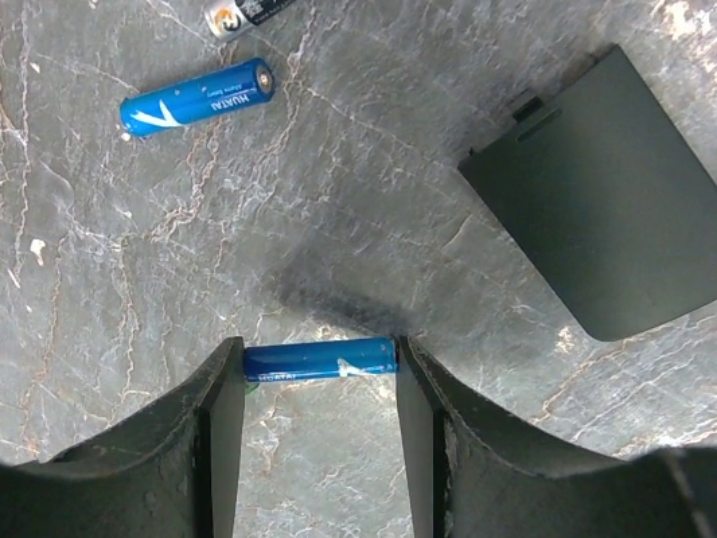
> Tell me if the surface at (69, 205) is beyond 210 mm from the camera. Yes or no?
no
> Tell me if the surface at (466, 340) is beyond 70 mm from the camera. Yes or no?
yes
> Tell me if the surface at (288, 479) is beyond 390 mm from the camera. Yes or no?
no
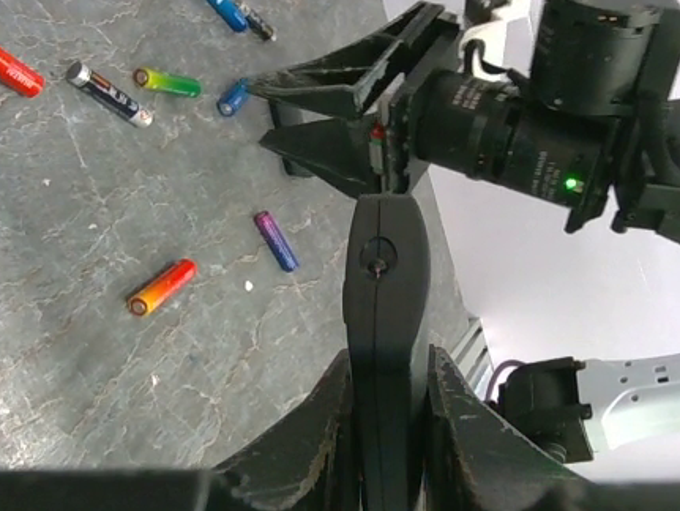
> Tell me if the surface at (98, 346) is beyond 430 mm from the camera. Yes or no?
no
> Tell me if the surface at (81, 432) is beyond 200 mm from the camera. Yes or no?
yes
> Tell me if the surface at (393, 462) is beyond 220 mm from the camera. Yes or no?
no
